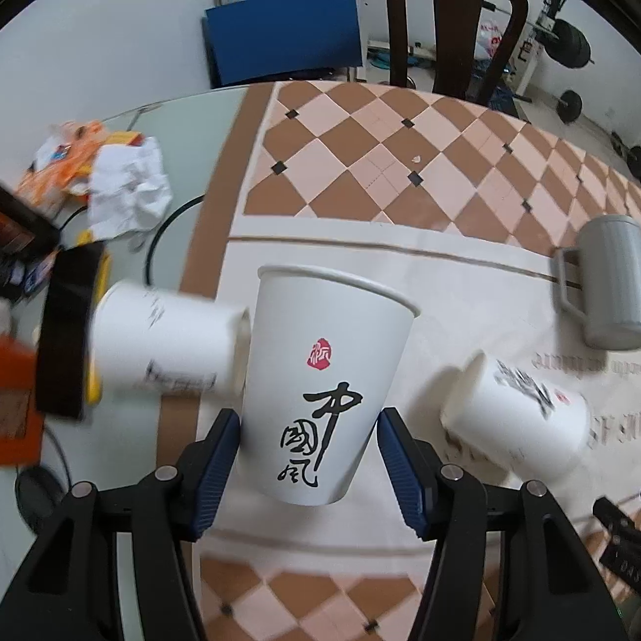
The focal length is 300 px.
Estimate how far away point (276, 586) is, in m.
0.170
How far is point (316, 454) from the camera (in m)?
0.095
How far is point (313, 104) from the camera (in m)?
0.257
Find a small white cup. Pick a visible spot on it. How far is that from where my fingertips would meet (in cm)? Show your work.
Where the fingertips would meet: pixel (306, 412), depth ≈ 13.1 cm
Small white cup: pixel (330, 332), depth ≈ 8.9 cm
Ahead = object depth - fingertip depth = 8.9 - 13.1 = -4.2 cm
Right of the fingertips ≈ 0.7 cm
Down from the fingertips ≈ -3.5 cm
Straight-line distance = √(ahead² + right² + down²) = √((-4.2)² + 0.7² + (-3.5)²) = 5.5 cm
